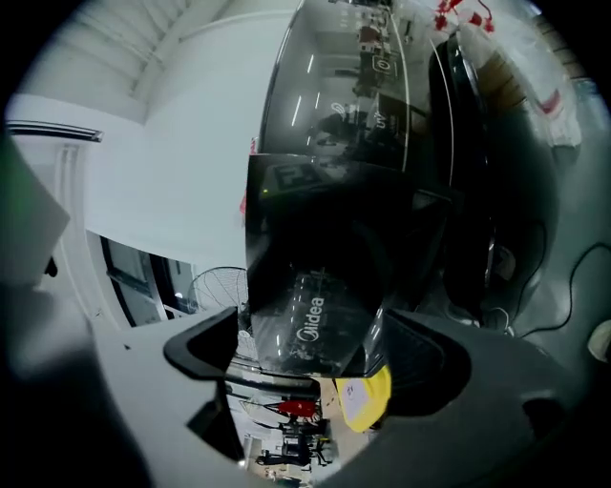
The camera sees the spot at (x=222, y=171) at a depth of 76.3 centimetres.
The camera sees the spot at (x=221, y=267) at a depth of 83.1 centimetres.
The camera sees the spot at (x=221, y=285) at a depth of 86.6 centimetres.
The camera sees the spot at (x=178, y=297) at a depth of 137.4 centimetres.
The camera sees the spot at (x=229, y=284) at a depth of 86.1 centimetres.
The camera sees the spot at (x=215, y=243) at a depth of 88.3 centimetres.
